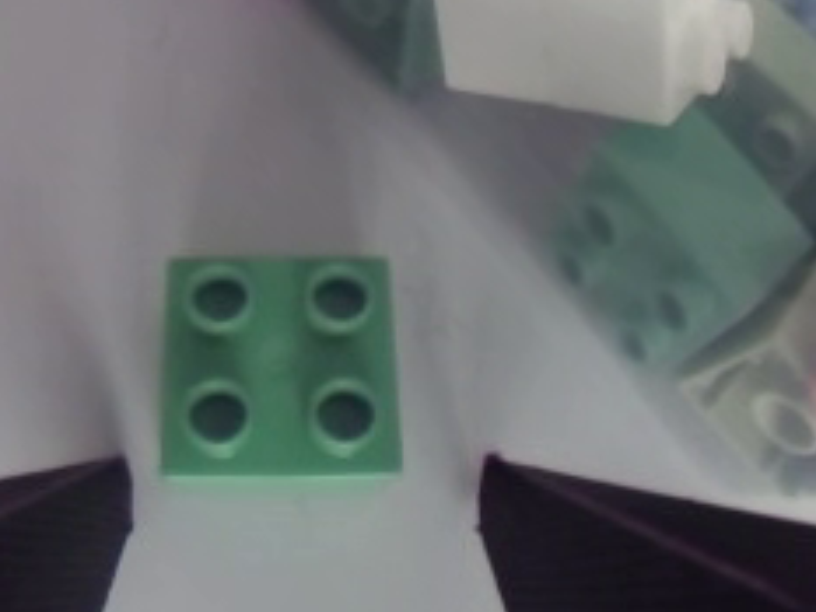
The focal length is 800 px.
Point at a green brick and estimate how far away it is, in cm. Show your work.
Pixel: (281, 400)
Opposite edges: (166, 370), (393, 370)
Span in the image = 393 − 166 = 227 px
Physical span ≈ 3.0 cm
Depth = focal length × physical span ÷ span in the image = 800 × 3.0 ÷ 227 = 10.6 cm
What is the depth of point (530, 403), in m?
0.123
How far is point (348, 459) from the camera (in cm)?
9.8
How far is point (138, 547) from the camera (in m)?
0.111
